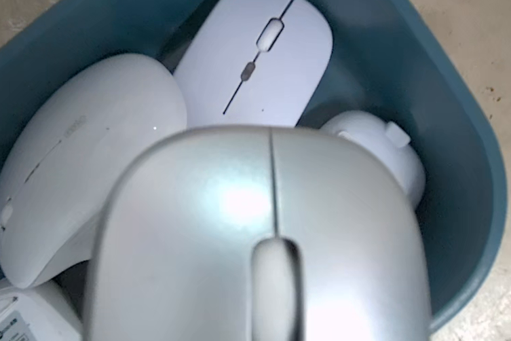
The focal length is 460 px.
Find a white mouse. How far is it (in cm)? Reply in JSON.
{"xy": [250, 69], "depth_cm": 18.9}
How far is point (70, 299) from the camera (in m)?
0.205
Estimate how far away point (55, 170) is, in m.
0.177
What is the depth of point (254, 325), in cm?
6.6
